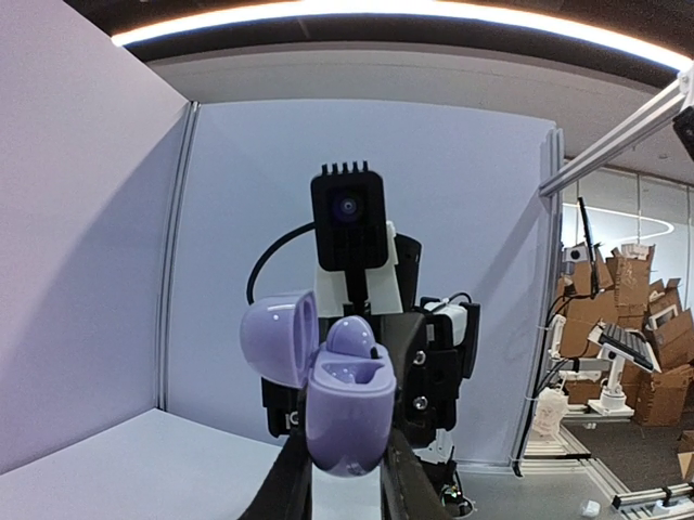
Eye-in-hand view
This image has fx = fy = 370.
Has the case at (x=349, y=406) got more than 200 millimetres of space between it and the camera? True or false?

false

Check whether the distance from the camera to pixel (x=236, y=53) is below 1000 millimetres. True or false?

false

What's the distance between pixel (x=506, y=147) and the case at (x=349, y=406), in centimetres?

93.9 centimetres

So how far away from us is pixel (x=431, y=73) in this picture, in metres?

2.469 metres

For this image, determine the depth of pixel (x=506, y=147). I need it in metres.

0.857 metres

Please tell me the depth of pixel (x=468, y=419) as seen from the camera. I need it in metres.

0.845 metres

